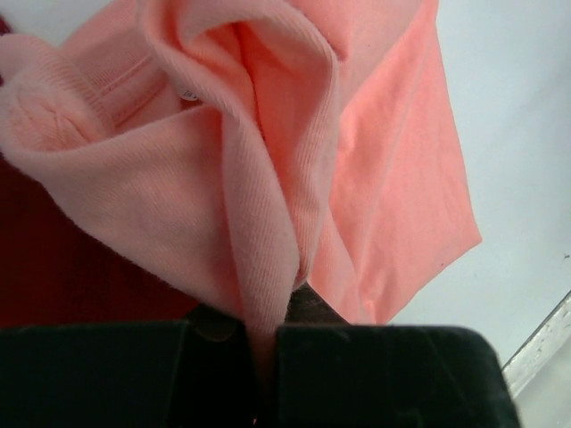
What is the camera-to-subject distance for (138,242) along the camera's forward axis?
3.87 inches

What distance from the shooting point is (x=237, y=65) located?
0.106m

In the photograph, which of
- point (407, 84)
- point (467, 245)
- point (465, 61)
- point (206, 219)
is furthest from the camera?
point (467, 245)

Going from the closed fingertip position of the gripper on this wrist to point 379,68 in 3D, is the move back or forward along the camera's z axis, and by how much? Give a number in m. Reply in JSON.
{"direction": "forward", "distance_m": 0.063}

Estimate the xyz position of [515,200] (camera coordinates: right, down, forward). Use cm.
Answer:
(22.7, -1.9, 34.5)

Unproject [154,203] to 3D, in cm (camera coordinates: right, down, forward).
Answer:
(-3.7, -0.4, 9.8)

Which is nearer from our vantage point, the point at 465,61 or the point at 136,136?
the point at 136,136

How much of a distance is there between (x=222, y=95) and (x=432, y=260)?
0.268 m

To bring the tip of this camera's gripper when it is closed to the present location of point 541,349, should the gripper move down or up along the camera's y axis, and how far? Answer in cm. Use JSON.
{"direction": "down", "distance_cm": 17.0}

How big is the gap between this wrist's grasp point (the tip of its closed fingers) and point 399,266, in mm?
174

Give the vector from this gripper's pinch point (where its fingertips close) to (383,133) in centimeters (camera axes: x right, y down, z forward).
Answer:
(6.9, -7.3, 8.3)

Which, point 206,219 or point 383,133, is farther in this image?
point 383,133

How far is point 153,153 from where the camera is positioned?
3.75 inches

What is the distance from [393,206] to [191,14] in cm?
20.8

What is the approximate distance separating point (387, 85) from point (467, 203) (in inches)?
5.81

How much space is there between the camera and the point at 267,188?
9.4cm

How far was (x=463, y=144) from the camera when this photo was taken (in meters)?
0.282

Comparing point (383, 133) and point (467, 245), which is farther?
point (467, 245)

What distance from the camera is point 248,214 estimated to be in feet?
0.300

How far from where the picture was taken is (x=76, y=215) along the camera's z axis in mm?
96

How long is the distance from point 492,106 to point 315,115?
9.82 inches

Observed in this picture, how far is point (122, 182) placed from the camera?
0.096 metres

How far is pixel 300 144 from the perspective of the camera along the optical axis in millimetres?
104

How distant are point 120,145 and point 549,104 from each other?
0.379m

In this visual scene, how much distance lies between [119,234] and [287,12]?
0.254ft

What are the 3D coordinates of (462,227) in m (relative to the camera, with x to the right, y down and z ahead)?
(0.159, 0.008, 0.316)

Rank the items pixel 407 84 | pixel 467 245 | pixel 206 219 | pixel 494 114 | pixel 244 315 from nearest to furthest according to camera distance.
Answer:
pixel 244 315 → pixel 206 219 → pixel 407 84 → pixel 494 114 → pixel 467 245
